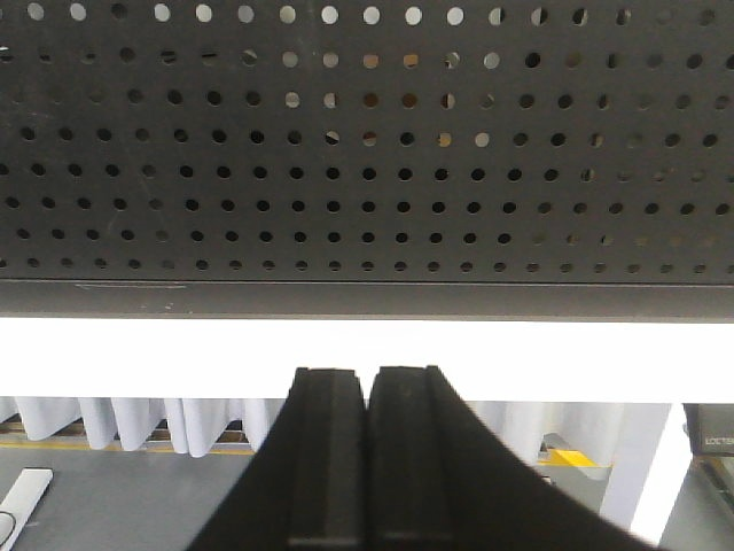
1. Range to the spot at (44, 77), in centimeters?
Roughly 23.5 cm from the viewpoint.
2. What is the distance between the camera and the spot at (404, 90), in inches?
The depth is 9.3 in.
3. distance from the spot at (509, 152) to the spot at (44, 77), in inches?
It comes to 7.7 in.
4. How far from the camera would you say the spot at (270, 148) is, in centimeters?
Its depth is about 24.9 cm.
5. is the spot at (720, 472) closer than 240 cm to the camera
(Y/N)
Y
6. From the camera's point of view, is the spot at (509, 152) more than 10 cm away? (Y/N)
Y
